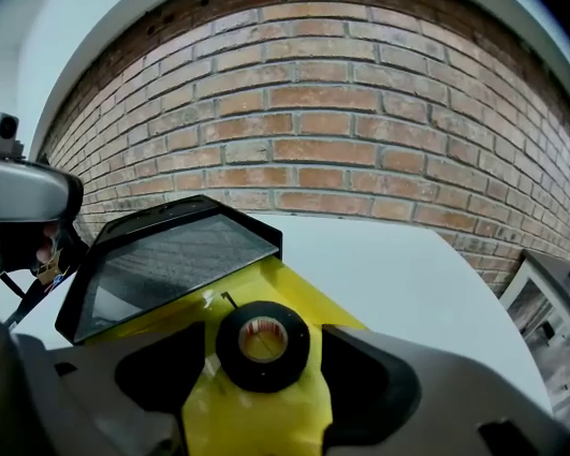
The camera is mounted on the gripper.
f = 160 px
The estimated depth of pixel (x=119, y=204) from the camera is 49 centimeters.
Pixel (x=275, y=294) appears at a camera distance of 17 centimeters.
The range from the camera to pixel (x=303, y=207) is 40 centimeters.
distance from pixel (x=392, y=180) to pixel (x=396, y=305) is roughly 29 centimeters
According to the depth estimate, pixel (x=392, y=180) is 34 centimeters from the camera.
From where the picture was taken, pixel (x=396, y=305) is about 17 centimeters away.
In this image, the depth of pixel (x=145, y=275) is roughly 11 centimeters.
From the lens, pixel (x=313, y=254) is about 27 centimeters away.
